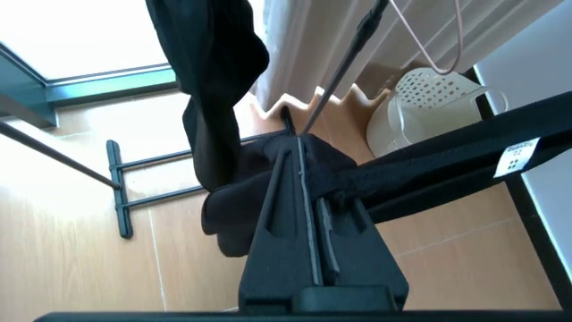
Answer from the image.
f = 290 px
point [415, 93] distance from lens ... 1.22m.
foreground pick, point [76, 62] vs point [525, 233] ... Point [76, 62].
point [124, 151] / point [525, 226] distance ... 1.83m.
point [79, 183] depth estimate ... 1.15m.
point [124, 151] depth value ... 1.20m.
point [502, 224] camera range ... 1.34m.
